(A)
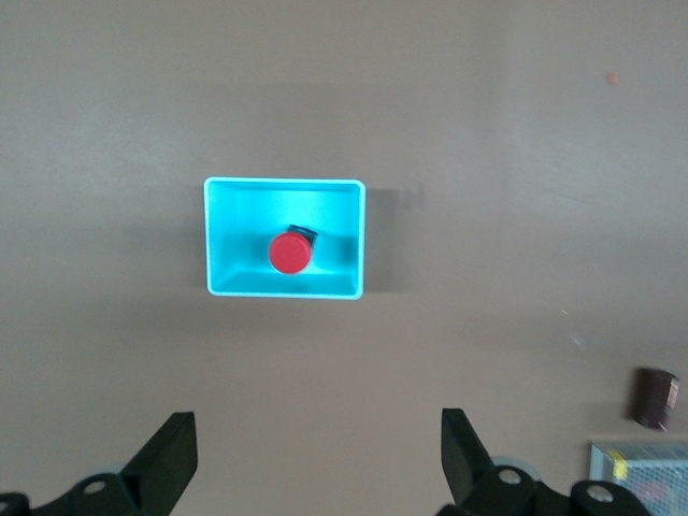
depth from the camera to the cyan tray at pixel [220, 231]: 15.8 inches
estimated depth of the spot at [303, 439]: 19.2 inches
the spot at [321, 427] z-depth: 19.1 inches
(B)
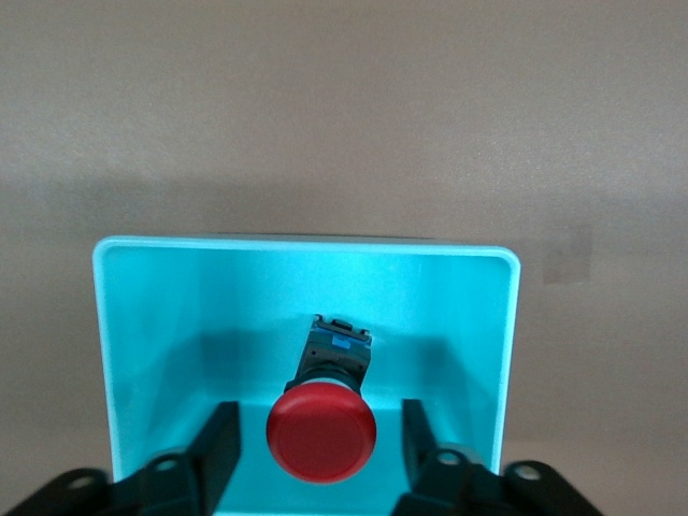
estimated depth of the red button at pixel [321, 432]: 5.5 inches
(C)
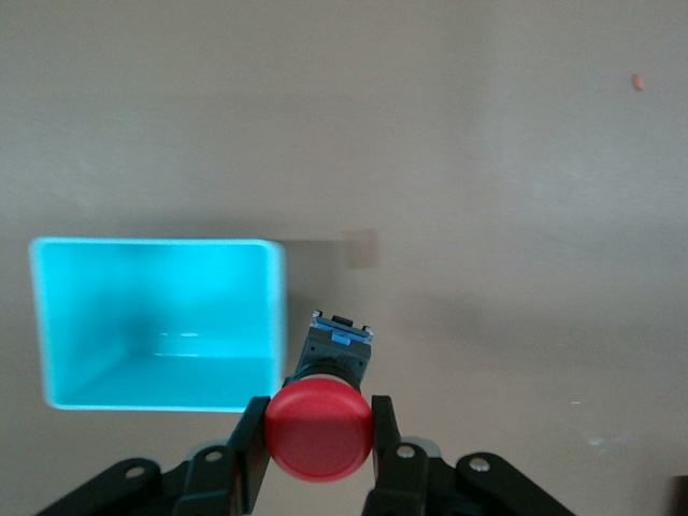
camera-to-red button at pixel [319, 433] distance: 5.4 inches
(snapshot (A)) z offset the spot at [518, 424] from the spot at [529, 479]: 14.8 inches
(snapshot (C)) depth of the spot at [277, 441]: 5.5 inches
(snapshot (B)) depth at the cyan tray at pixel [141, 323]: 6.3 inches
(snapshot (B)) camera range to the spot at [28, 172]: 8.0 inches
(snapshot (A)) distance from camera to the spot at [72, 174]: 17.5 inches
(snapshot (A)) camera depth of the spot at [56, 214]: 17.7 inches
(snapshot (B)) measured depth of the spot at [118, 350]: 5.8 inches
